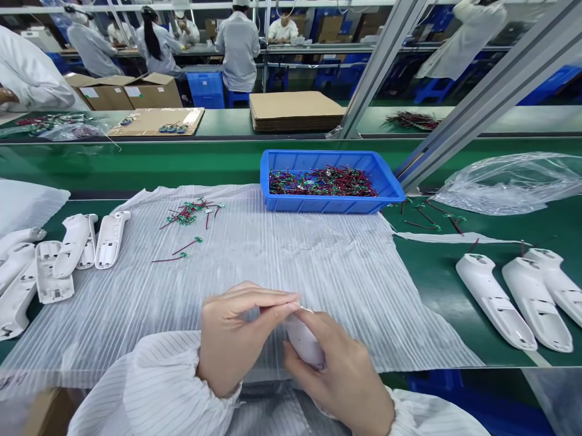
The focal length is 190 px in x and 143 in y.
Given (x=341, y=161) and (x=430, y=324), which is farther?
(x=341, y=161)

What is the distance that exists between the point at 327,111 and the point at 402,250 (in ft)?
1.977

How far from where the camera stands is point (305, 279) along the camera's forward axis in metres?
0.306

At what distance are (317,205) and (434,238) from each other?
215 mm

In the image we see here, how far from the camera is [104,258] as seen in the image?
9.92 inches

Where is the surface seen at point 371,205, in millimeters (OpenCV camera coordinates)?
(139, -31, 391)

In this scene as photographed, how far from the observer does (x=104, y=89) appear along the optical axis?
1.058 m

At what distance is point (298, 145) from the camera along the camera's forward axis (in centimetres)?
66.4

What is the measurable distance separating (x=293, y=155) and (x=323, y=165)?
7.8 cm

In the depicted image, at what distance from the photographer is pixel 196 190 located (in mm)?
373

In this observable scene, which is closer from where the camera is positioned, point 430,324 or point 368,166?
point 430,324

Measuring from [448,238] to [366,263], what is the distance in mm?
175

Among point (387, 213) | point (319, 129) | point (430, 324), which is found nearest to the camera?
point (430, 324)

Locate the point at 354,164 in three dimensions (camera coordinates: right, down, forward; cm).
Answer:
(13.6, -16.2, 47.3)

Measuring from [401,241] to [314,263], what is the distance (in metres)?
0.170

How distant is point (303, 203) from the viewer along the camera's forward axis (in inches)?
14.72

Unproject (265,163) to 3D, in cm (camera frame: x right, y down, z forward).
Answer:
(-5.3, -14.5, 37.6)

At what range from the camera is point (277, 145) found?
25.78 inches

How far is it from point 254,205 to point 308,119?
49.0 cm

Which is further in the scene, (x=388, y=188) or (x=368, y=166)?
(x=368, y=166)

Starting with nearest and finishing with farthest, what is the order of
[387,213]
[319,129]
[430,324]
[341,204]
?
[430,324] → [341,204] → [387,213] → [319,129]

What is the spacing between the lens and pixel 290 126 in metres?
0.658

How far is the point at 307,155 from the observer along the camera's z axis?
43.4 cm
